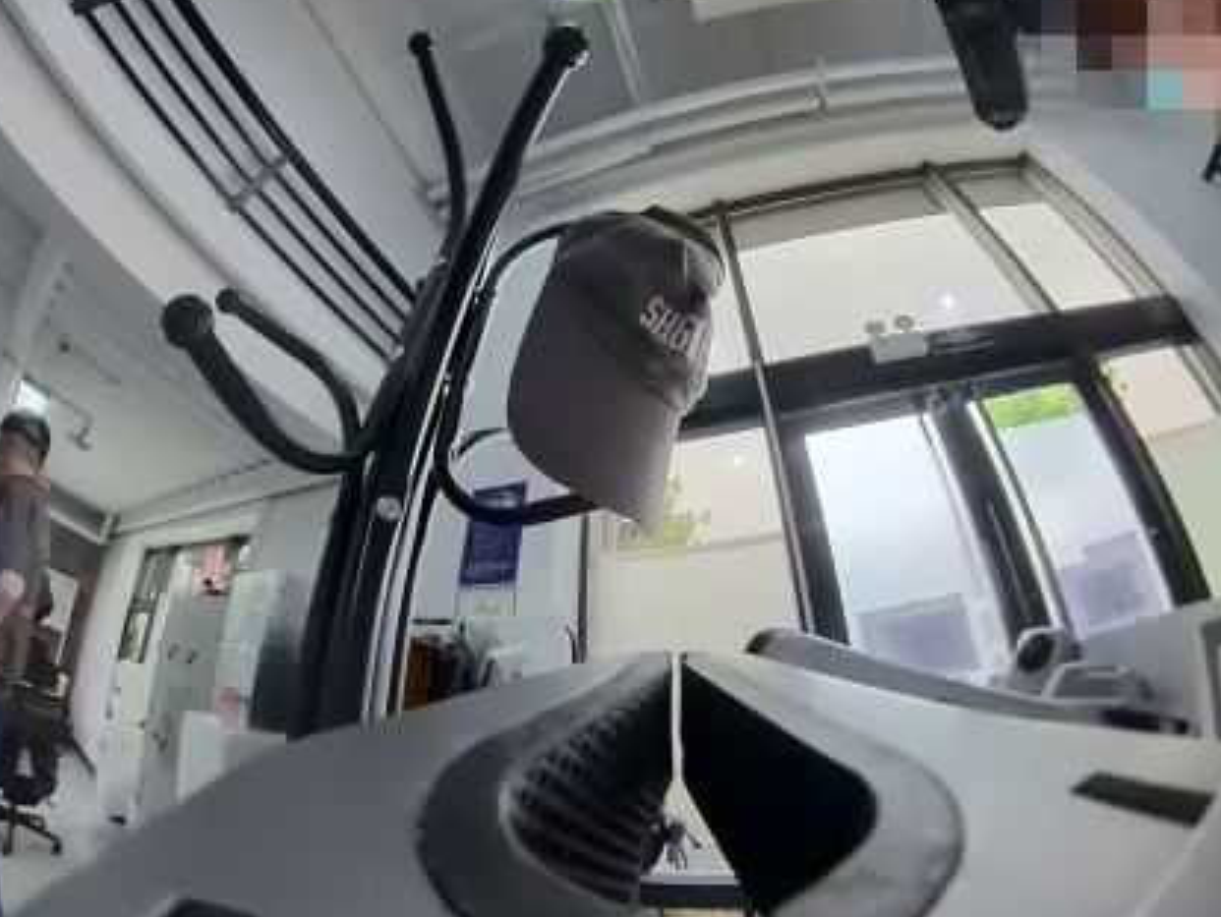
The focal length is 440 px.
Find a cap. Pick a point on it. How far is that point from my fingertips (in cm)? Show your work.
Where the fingertips would meet: pixel (703, 638), depth ~ 11.0 cm
Cap: pixel (614, 355), depth ~ 24.9 cm
Forward = object depth - fingertip depth = 24.9 - 11.0 = 13.9 cm
Right of the fingertips ~ -4.1 cm
Down from the fingertips ~ -9.8 cm
Distance = sqrt(forward**2 + right**2 + down**2) = sqrt(13.9**2 + (-4.1)**2 + (-9.8)**2) = 17.5 cm
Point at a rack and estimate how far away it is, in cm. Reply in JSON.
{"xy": [384, 532], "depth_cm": 19.1}
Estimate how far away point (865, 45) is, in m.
2.772
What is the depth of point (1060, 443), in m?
1.627
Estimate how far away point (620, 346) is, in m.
0.248
